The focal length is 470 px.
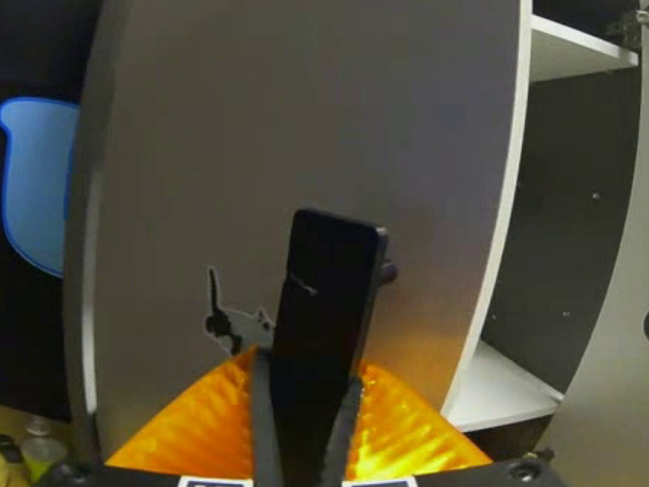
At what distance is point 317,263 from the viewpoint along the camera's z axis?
4.83 inches

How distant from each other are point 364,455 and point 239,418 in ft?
0.11

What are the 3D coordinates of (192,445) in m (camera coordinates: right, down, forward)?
(-0.028, 0.055, 0.095)

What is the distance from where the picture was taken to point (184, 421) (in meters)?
0.10

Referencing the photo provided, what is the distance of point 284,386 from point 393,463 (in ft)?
0.18

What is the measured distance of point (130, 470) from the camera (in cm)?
7.5

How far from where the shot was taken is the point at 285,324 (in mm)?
130

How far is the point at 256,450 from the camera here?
9.4 cm

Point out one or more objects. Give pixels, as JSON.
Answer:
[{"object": "small dark handle", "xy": [388, 272]}]

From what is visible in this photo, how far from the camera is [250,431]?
104 mm

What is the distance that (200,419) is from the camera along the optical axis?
0.347 ft

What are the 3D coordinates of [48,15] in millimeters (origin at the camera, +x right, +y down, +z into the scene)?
(-330, -291, 412)

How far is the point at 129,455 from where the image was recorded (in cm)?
8.6
